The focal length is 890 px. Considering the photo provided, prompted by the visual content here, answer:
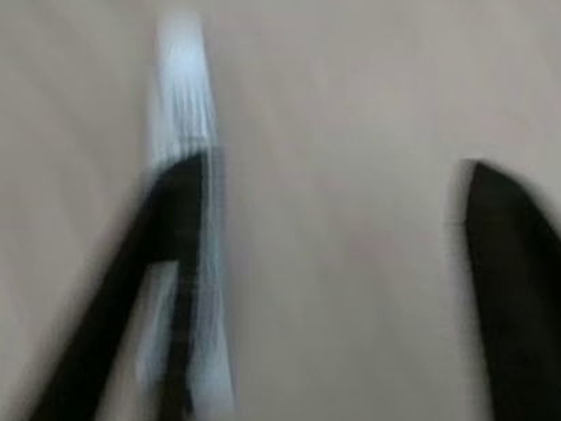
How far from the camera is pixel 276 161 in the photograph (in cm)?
17.2

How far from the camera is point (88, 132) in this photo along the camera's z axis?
171 mm

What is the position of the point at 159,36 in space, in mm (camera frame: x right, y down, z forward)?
(-24, -35, 178)

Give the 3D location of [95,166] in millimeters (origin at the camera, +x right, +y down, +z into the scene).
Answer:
(-36, -9, 170)

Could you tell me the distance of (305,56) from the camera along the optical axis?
0.589 feet

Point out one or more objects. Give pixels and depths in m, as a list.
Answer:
- tube (184,102): 0.175 m

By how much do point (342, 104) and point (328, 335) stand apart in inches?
1.83

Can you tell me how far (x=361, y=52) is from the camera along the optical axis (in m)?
0.182

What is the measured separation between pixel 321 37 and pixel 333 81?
0.010m

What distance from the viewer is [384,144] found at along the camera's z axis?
17.6 centimetres

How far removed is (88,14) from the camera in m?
0.178

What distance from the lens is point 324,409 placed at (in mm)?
157

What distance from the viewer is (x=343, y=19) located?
18.3 centimetres
